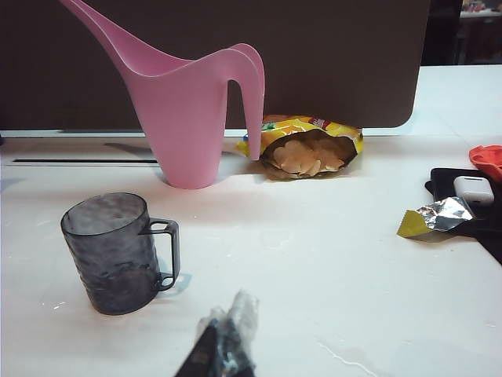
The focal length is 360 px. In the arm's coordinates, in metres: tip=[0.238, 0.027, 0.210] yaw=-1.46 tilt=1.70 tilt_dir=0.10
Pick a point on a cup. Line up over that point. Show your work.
Cup: at (102, 223)
Where the gripper would land: below the picture
Offset right in the picture ≈ -0.159 m
Offset up in the picture ≈ 0.249 m
Picture right, in the arm's axes = (cos(yaw), sin(yaw)) = (cos(-1.46), sin(-1.46)) = (0.111, -0.994)
Picture up, in the arm's axes = (-sin(yaw), cos(yaw)) = (0.994, 0.111)
Move = offset right × picture right + offset up × picture up = -0.159 × (0.111, -0.994) + 0.249 × (0.994, 0.111) = (0.230, 0.186) m
New position = tip + move = (0.238, 0.027) + (0.230, 0.186) = (0.468, 0.213) m
Length of the move = √(0.230² + 0.186²) = 0.296 m
Lined up before the move (within 0.02 m)? 0.296 ≥ 0.02, so no
